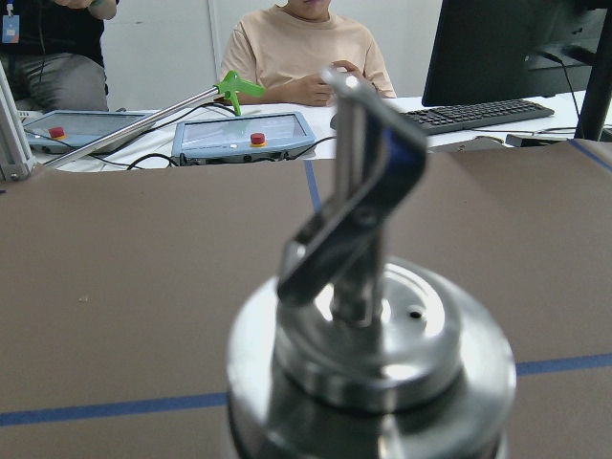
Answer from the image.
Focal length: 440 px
Operator: Please tell me the depth of point [60, 373] as seen from the camera.
Robot: 308 mm
Operator: Work out which of point [461, 29] and point [327, 285] is closer to the camera.
Robot: Point [327, 285]
Operator: What's the camera's distance to point [34, 107]?
Robot: 1375 mm
Operator: For this photo, is point [185, 332] or point [496, 99] closer to the camera?
Robot: Point [185, 332]
Operator: Depth estimate for point [94, 294], please.
Robot: 383 mm
